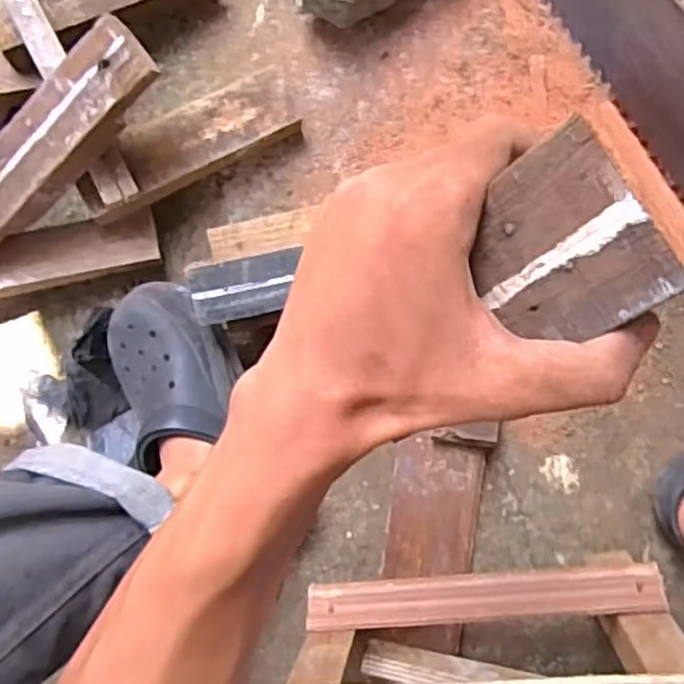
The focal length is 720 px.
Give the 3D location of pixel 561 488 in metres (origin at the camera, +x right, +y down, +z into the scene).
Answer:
(0.213, 0.141, 0.693)

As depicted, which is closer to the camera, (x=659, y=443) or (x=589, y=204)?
(x=589, y=204)

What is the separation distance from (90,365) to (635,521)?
1.778ft

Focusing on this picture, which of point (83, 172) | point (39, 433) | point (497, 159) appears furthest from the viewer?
point (39, 433)

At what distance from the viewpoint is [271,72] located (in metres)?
0.71

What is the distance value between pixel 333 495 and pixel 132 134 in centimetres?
40.0

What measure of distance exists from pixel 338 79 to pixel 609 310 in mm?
580

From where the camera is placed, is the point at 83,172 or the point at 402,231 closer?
the point at 402,231

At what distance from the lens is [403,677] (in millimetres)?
618

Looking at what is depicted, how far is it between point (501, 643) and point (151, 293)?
0.47m

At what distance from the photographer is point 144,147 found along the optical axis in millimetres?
691

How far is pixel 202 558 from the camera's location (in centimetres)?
26.9

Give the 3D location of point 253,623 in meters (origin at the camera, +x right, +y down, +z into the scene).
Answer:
(-0.034, 0.110, 0.289)

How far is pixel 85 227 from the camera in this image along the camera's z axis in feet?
2.33

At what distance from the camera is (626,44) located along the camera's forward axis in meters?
0.20

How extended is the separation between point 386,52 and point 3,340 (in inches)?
19.36

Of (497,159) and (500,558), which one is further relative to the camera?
(500,558)

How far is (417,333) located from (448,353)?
0.038 feet

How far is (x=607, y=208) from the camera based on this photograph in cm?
20.3

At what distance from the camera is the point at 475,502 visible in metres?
0.69

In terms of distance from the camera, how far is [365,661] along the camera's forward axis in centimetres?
64.5

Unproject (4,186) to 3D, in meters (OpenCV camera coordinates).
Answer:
(-0.292, -0.136, 0.639)

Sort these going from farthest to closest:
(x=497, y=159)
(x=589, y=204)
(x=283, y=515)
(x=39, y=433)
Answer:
(x=39, y=433) > (x=283, y=515) > (x=497, y=159) > (x=589, y=204)
